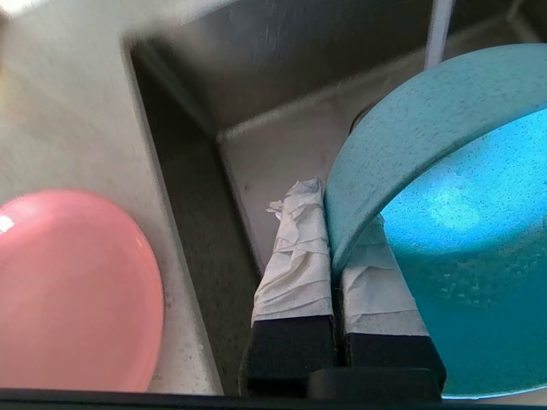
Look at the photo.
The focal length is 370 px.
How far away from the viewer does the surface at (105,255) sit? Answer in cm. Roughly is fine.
around 30 centimeters
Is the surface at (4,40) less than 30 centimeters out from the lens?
no
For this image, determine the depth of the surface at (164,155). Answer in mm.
around 351 millimeters
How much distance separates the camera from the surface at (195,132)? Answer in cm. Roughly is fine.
around 48 centimeters
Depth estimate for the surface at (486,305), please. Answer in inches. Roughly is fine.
around 7 inches
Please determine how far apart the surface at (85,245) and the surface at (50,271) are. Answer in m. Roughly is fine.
around 0.04 meters
